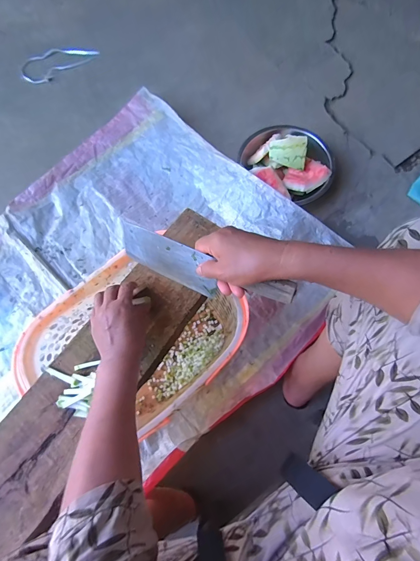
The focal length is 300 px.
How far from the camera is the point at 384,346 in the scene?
14.81 inches

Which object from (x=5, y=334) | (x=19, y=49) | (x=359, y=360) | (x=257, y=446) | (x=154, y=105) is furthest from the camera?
(x=19, y=49)

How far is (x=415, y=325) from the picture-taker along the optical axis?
1.036ft

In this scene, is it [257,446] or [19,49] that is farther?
[19,49]

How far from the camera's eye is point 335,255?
1.020 ft

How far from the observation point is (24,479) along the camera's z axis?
45.4cm

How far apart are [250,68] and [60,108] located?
2.163 feet

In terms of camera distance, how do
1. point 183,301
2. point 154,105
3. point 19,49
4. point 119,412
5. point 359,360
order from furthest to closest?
point 19,49, point 154,105, point 183,301, point 359,360, point 119,412

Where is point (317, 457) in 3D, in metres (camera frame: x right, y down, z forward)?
(0.150, 0.247, 0.422)

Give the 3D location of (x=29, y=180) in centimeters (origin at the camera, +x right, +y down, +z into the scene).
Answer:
(-57.6, -32.0, 96.3)

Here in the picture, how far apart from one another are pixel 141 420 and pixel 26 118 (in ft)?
3.35

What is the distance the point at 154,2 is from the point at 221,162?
2.826 feet

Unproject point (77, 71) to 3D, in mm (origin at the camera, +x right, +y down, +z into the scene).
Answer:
(-462, -724, 1049)

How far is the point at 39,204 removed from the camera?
2.946 ft

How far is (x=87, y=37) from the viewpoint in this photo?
1.11 meters

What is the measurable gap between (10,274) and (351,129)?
111.6cm

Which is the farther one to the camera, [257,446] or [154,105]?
[154,105]

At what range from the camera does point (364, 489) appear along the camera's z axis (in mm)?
261

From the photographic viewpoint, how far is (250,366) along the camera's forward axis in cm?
70.6

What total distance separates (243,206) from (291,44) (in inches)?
27.70

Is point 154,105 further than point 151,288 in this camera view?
Yes

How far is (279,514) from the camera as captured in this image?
12.97 inches

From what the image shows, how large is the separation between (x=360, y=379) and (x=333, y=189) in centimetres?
65.9
